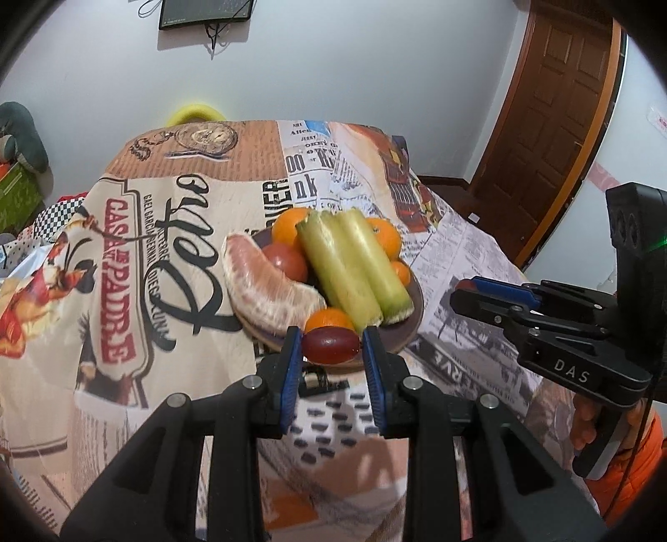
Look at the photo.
[INFO] brown plate pixel: <411, 329>
[INFO] newspaper-print cloth pixel: <175, 233>
[INFO] tomato position in the image: <286, 260>
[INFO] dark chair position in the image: not visible
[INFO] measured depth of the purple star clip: can't see any purple star clip
[INFO] small dark red fruit pixel: <331, 345>
